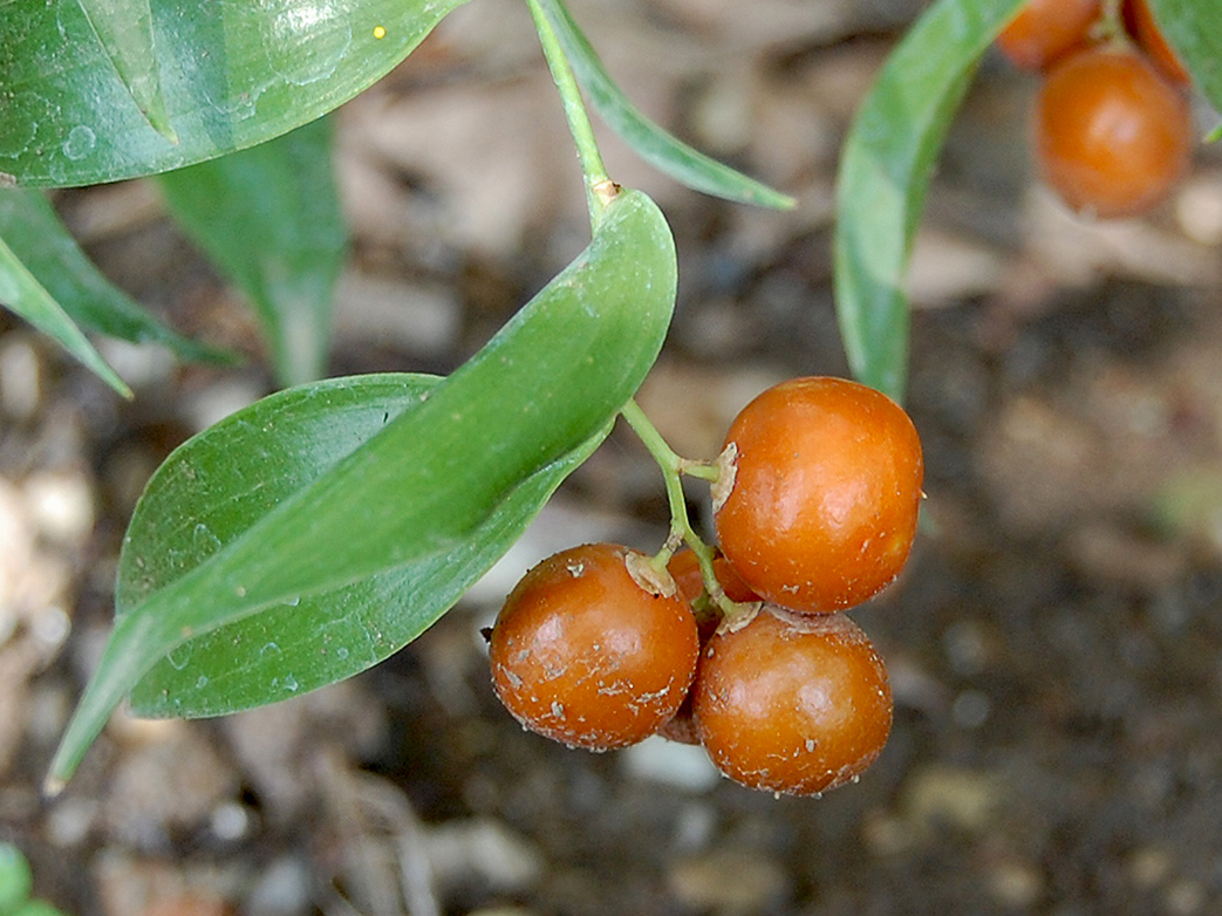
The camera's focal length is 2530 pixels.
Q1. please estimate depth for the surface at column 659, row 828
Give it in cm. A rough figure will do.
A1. 25 centimetres.

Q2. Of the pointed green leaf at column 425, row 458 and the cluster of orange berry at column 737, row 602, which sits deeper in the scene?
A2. The cluster of orange berry.

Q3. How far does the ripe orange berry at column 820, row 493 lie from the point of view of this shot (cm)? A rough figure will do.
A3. 13 centimetres.

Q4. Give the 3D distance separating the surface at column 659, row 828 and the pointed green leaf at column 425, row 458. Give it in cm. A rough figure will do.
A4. 13 centimetres.

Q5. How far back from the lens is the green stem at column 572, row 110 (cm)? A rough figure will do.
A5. 14 centimetres.

